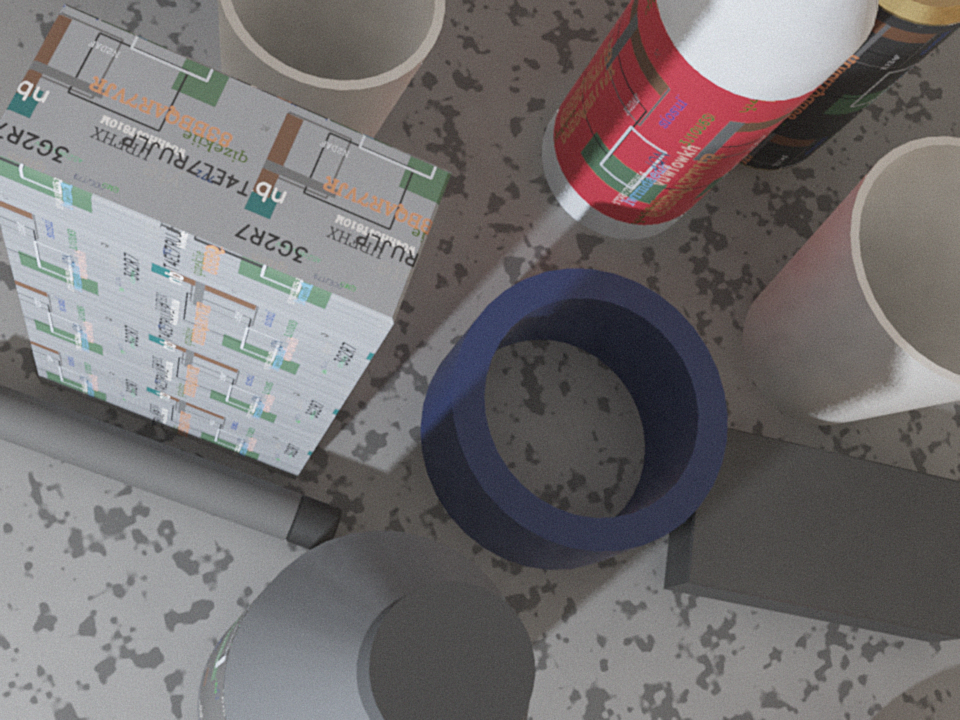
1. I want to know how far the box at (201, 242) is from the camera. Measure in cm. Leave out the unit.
26.1
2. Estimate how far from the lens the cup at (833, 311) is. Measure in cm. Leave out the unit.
41.1
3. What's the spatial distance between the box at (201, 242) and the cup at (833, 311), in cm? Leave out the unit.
23.2
